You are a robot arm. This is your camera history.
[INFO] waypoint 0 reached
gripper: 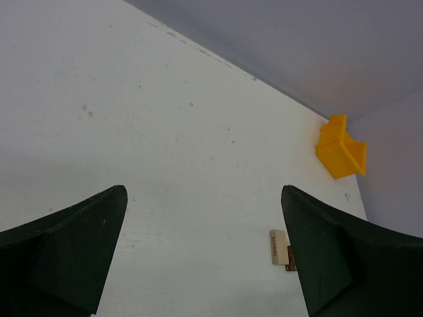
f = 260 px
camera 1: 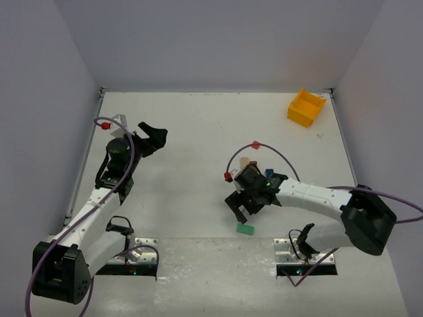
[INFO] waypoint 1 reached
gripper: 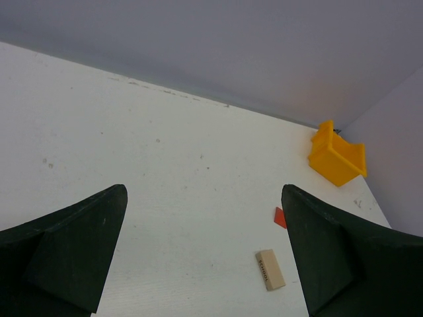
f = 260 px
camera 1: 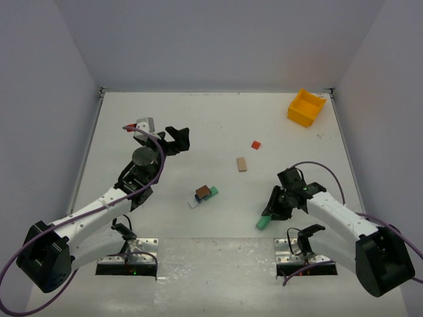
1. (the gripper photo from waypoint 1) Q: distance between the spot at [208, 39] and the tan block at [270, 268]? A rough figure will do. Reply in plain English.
Straight line: 0.47 m.
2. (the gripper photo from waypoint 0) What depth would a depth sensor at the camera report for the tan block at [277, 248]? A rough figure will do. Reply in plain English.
About 0.46 m.
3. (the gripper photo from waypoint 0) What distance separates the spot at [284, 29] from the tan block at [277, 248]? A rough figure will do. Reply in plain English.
Straight line: 0.46 m.
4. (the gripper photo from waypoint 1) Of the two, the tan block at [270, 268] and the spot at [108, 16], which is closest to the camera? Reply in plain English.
the tan block at [270, 268]
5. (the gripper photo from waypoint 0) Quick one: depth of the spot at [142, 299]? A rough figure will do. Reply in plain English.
Depth: 0.30 m.
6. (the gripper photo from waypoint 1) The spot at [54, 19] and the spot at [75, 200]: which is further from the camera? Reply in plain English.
That would be the spot at [54, 19].
